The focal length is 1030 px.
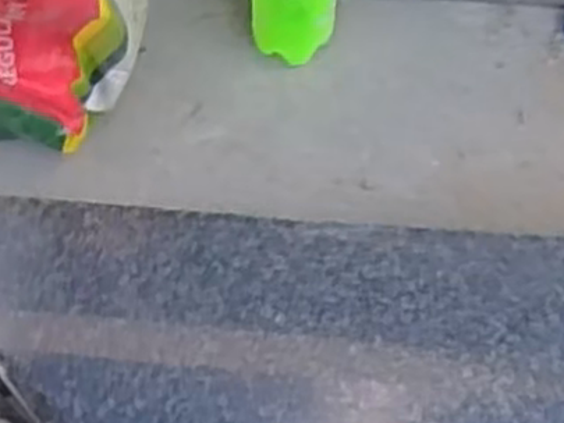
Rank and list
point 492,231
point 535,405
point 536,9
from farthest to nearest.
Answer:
point 536,9, point 492,231, point 535,405

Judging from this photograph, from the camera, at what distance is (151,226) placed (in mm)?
638

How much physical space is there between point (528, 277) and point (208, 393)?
20.5cm

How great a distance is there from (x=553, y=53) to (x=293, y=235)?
23.7 cm

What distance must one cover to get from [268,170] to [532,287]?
7.50 inches

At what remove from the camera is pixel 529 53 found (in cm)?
72.3

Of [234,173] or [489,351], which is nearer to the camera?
[489,351]

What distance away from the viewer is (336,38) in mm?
728

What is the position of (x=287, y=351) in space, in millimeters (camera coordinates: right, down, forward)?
(3, 83, 609)

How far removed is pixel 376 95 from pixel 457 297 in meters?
0.164

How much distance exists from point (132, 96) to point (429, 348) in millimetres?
273

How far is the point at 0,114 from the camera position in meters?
0.629

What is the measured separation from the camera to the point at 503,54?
72.4 centimetres

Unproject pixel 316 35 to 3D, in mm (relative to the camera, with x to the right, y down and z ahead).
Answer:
(23, -116, 679)

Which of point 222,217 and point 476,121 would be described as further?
point 476,121

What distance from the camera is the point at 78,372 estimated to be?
0.601m

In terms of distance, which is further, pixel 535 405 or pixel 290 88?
pixel 290 88

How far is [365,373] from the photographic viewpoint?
0.604 meters

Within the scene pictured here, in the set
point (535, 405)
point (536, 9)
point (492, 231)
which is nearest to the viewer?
point (535, 405)

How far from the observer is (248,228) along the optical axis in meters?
0.636

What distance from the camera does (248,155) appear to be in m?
0.700

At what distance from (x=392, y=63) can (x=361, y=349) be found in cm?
21.4

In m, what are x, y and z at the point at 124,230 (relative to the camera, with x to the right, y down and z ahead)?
(-0.098, 0.012, 0.636)
